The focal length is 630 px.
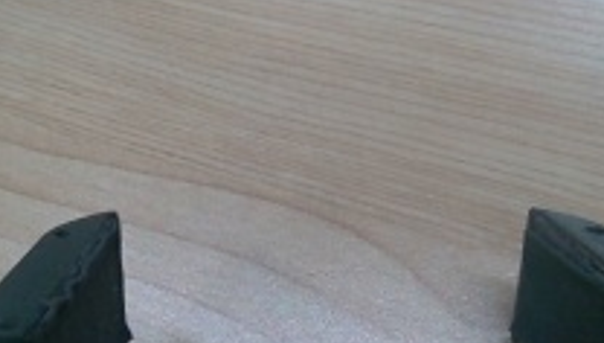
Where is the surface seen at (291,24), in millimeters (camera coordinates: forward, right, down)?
(156, -3, -35)

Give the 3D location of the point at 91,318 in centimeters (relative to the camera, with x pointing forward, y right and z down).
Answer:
(7.8, -2.7, 1.9)

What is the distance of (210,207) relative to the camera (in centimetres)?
12.6

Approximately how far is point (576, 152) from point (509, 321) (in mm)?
39

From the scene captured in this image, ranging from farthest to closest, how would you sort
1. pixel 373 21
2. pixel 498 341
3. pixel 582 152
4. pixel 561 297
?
pixel 373 21 > pixel 582 152 > pixel 498 341 > pixel 561 297

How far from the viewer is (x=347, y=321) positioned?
0.110 m

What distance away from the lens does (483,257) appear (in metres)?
0.115

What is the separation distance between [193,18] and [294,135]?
0.156 ft

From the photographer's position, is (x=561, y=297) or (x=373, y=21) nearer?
(x=561, y=297)

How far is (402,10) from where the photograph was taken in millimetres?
155

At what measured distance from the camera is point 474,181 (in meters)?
0.124

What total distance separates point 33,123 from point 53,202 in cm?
2.5

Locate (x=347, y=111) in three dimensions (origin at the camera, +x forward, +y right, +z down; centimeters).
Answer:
(13.8, 0.9, -1.3)

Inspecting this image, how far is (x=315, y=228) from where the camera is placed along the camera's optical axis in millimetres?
122

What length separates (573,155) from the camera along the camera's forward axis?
12.6 centimetres

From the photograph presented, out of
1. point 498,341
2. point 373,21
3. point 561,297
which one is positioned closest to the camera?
point 561,297

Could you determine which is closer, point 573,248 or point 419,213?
point 573,248

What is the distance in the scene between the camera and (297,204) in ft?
0.410

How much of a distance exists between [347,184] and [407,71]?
0.033 m

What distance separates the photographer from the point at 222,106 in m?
0.143

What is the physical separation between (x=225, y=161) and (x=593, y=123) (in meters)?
0.075

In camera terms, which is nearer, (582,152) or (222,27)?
(582,152)

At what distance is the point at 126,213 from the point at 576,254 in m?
0.085
